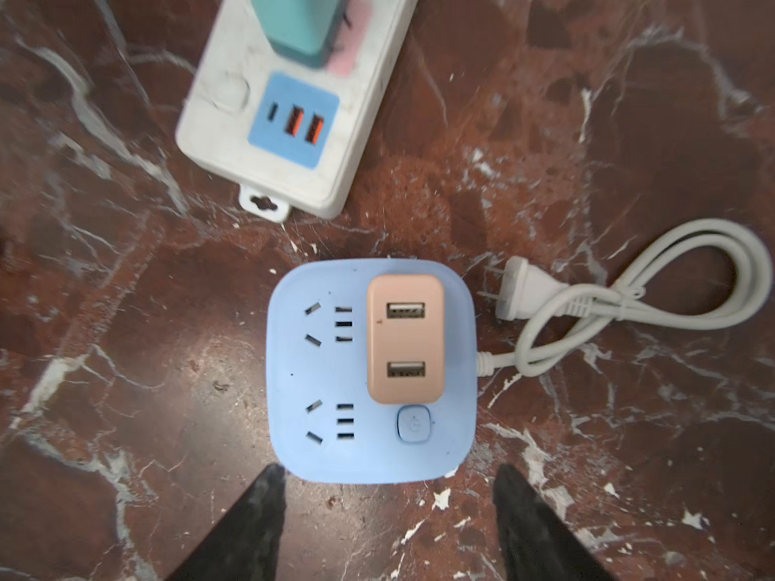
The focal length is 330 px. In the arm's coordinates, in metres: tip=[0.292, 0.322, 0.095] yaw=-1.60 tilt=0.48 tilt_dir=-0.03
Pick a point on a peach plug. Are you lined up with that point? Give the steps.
Peach plug: pixel (405, 339)
Where the gripper would land: (381, 410)
Gap right in the image ~ 0.008 m
Gap up in the image ~ 0.036 m
Image right, in the arm's axes = (cos(yaw), sin(yaw)) = (cos(-1.60), sin(-1.60)) = (-0.029, -1.000)
Image up, in the arm's axes = (-sin(yaw), cos(yaw)) = (1.000, -0.029)
Move = gap right * image right + gap up * image up = 0.008 * (-0.029, -1.000) + 0.036 * (1.000, -0.029) = (0.036, -0.009) m
Goal = tip + move = (0.292, 0.322) + (0.036, -0.009) = (0.328, 0.313) m
Distance to move = sqrt(0.036**2 + (-0.009)**2) = 0.037 m
Lined up (within 0.02 m)? 0.037 >= 0.02, so no
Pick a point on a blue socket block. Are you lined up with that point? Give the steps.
Blue socket block: pixel (335, 372)
Where the gripper would land: (381, 410)
Gap right in the image ~ -0.022 m
Gap up in the image ~ 0.017 m
Image right, in the arm's axes = (cos(yaw), sin(yaw)) = (cos(-1.60), sin(-1.60)) = (-0.029, -1.000)
Image up, in the arm's axes = (-sin(yaw), cos(yaw)) = (1.000, -0.029)
Move = gap right * image right + gap up * image up = -0.022 * (-0.029, -1.000) + 0.017 * (1.000, -0.029) = (0.018, 0.022) m
Goal = tip + move = (0.292, 0.322) + (0.018, 0.022) = (0.310, 0.344) m
Distance to move = sqrt(0.018**2 + 0.022**2) = 0.028 m
Lined up (within 0.02 m)? 0.028 >= 0.02, so no
